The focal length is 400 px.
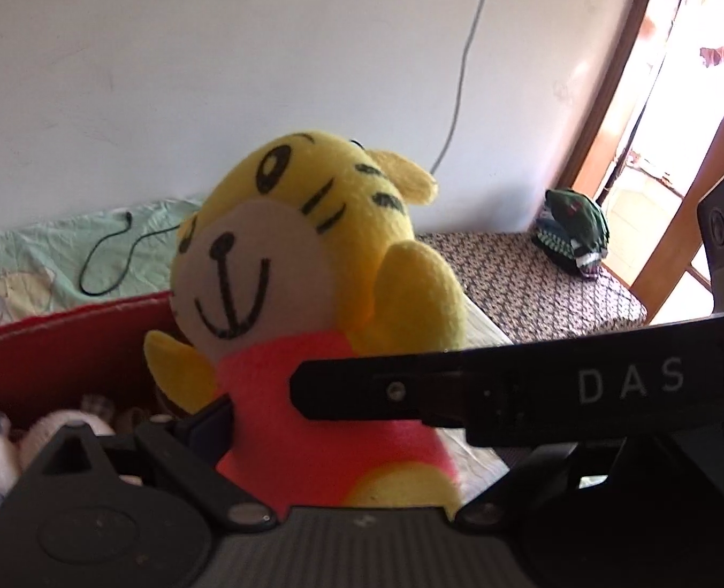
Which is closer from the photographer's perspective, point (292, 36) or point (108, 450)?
point (108, 450)

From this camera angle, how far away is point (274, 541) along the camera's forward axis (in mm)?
53

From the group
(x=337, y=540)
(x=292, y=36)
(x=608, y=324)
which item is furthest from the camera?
(x=608, y=324)

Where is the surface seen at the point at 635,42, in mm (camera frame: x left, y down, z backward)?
(-1023, -961, -1019)

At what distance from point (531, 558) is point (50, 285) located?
21.95 inches

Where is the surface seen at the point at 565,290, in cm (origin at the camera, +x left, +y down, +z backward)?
(-58.7, -1.3, -105.7)

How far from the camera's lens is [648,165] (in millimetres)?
1618

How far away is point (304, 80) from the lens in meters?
0.64

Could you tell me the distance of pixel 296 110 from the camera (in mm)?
668

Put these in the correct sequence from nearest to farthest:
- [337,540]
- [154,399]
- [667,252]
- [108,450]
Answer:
[337,540]
[108,450]
[154,399]
[667,252]

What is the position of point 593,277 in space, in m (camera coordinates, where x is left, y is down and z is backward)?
(-0.775, -0.061, -1.186)

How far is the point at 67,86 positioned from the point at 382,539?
650 mm

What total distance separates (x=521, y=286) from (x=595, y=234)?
381mm

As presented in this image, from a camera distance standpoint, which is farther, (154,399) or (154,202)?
(154,202)

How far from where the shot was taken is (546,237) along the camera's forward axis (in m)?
1.21

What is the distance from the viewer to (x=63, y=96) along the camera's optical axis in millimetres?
407

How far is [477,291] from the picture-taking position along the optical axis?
3.037 feet

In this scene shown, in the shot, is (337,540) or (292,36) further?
(292,36)

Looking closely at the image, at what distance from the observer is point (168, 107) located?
0.53 meters

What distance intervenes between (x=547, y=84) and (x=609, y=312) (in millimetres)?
713

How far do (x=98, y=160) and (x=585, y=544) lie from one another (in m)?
0.69

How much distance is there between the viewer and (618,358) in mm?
65

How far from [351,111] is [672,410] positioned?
0.78 meters
